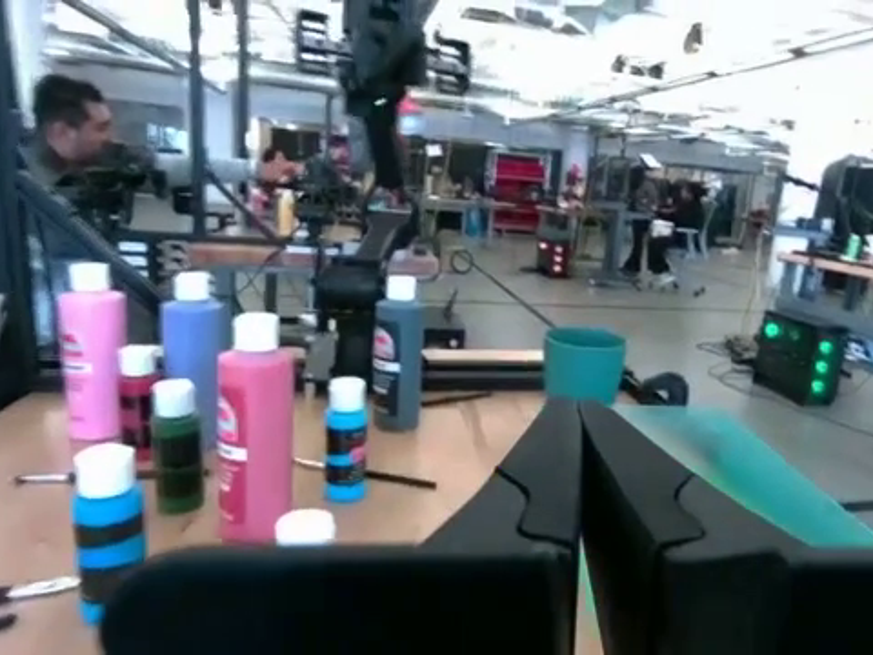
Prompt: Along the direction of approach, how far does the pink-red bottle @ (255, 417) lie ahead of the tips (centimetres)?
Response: 25.3 centimetres.

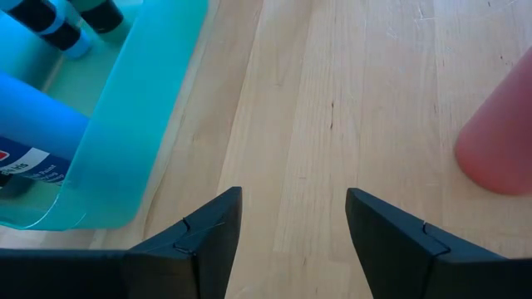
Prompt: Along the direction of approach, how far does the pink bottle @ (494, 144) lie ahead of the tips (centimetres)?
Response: 2.2 centimetres.

